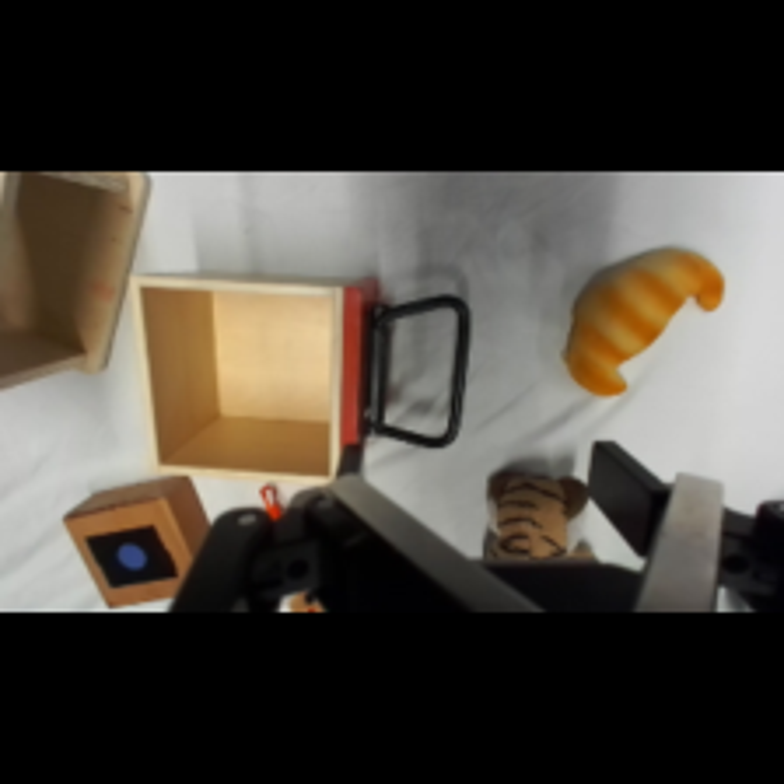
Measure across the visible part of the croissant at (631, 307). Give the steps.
Actual size ≈ 5.3 cm
Endpoints: (600, 274), (657, 336)
Size in pixels = √((657 - 600)² + (336 - 274)²) = 84 px
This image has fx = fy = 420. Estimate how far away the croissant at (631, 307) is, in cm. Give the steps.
Depth = focal length · actual size / size in pixels = 420 · 5.3 / 84 = 26.5 cm
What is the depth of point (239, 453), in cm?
27.8
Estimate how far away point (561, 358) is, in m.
0.307
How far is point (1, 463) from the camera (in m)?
0.357
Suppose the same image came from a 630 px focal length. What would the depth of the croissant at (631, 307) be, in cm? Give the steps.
Depth = focal length · actual size / size in pixels = 630 · 5.3 / 84 = 39.8 cm
